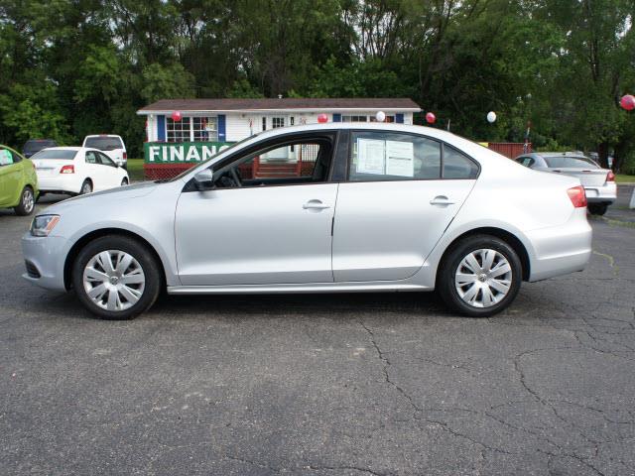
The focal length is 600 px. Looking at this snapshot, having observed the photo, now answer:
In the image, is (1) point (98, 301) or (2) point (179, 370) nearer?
(2) point (179, 370)

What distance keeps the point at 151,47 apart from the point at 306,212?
46.1m

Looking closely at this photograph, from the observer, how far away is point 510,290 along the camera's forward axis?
509cm

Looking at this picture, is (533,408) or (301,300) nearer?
(533,408)

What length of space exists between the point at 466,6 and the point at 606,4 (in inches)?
516

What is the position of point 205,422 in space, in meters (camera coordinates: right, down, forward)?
(-0.61, 1.01, 3.26)

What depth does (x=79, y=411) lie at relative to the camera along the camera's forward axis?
3.39m

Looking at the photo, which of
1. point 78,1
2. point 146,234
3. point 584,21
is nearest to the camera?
point 146,234

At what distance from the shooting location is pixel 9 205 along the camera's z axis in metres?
12.1

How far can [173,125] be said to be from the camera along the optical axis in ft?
99.9

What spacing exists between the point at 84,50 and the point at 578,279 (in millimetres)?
47451

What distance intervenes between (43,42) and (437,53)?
2946 centimetres

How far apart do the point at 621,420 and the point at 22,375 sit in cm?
364

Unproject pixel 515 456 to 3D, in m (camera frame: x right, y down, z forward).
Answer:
(0.96, 1.06, 2.91)

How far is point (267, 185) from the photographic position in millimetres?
5172

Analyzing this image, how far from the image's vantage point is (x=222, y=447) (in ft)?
9.81

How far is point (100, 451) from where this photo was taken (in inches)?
116

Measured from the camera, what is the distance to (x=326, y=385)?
3748 millimetres

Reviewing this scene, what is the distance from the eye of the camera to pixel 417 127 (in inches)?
207

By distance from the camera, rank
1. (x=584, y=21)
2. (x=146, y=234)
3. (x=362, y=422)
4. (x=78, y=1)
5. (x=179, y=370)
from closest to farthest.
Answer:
(x=362, y=422) → (x=179, y=370) → (x=146, y=234) → (x=584, y=21) → (x=78, y=1)

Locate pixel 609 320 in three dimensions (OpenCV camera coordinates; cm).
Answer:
(252, 71, 516)

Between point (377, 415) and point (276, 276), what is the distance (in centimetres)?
189
